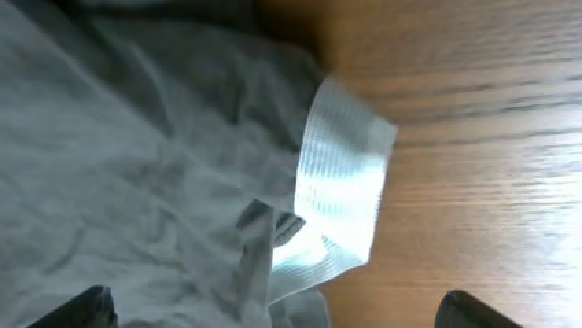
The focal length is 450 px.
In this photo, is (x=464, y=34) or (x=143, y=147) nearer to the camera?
(x=464, y=34)

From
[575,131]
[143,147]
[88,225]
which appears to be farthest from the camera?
[88,225]

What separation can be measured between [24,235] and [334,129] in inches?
7.60

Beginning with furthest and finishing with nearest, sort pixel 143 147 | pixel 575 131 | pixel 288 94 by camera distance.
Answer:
pixel 143 147 → pixel 575 131 → pixel 288 94

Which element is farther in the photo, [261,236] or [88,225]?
[88,225]

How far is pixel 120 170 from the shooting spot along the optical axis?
0.192 m

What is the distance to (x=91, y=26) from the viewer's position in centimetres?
15.8

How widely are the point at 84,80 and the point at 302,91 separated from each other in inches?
3.30

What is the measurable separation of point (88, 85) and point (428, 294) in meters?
0.169

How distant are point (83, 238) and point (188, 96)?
126 mm

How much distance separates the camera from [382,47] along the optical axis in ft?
0.493

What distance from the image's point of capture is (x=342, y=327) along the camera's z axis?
0.230 metres

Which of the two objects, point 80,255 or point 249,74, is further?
point 80,255

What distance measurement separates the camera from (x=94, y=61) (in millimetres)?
155

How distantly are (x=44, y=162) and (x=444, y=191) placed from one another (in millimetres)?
172

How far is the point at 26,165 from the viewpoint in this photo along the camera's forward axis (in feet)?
0.655

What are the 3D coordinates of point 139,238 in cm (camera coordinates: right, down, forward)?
(-7.3, 3.6, 21.3)

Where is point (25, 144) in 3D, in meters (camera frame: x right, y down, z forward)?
(-0.116, -0.008, 0.190)

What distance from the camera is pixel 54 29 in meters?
0.156

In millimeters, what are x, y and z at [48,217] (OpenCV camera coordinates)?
(-122, 27, 220)

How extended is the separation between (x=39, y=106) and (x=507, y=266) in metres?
0.201

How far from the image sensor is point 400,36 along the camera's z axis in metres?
0.147

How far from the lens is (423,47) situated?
5.80 inches
